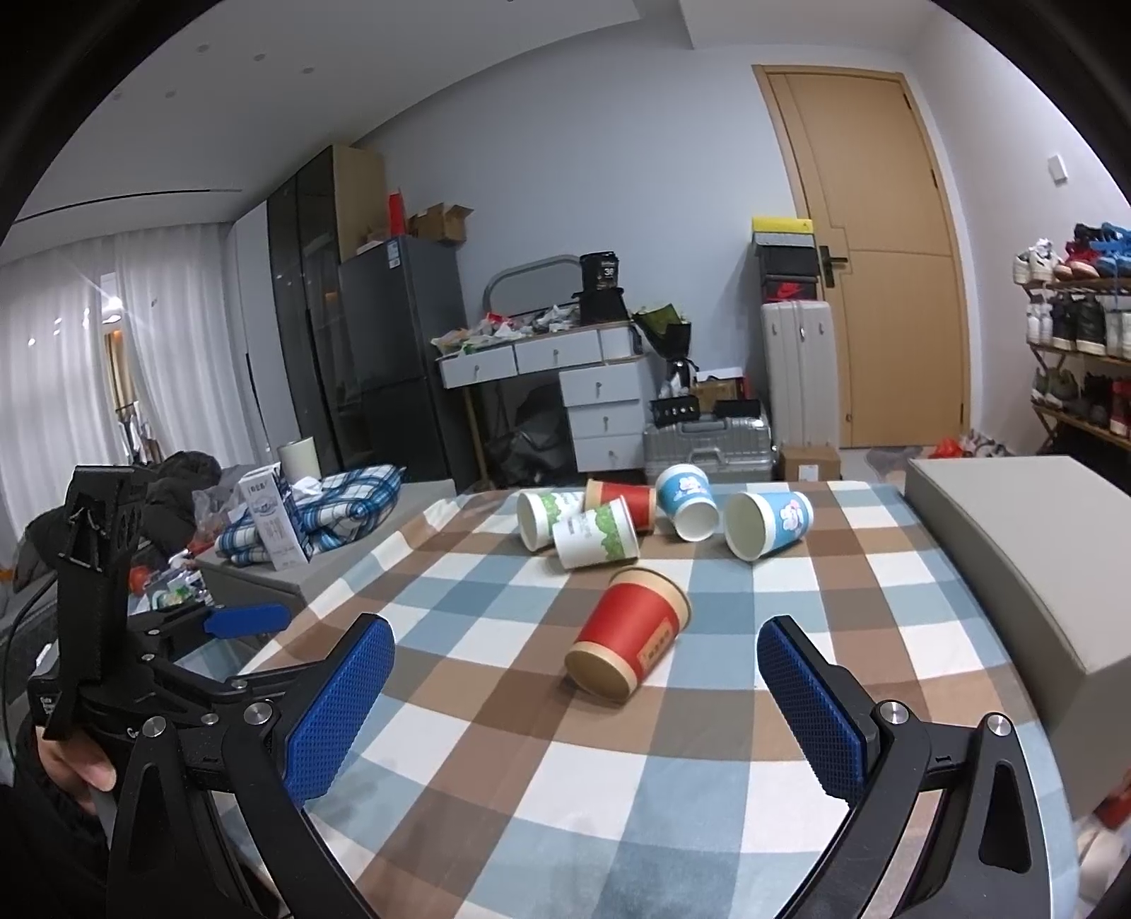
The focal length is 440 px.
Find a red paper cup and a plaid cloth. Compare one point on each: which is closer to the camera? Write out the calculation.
Red paper cup: pixel (637, 617), depth: about 28.3 cm
Plaid cloth: pixel (488, 789), depth: about 21.6 cm
Comparison: 21.6 < 28.3
Closer to the camera: plaid cloth
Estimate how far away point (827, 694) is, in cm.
7.2
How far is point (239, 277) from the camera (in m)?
2.203
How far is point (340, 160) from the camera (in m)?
1.755
